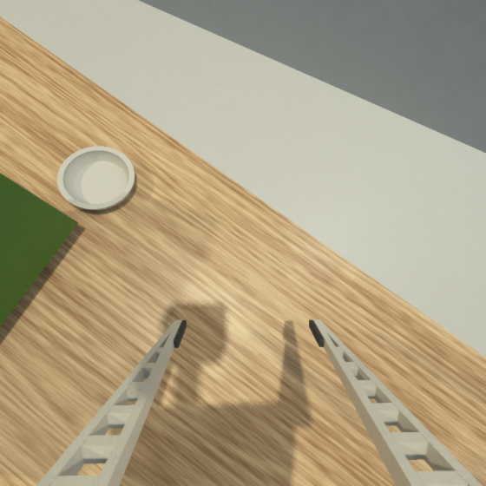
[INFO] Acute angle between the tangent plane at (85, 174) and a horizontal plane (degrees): 0
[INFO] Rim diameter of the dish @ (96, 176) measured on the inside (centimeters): 4
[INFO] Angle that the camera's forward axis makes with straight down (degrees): 19
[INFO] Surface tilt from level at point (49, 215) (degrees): 65
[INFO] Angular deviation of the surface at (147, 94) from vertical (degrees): 90
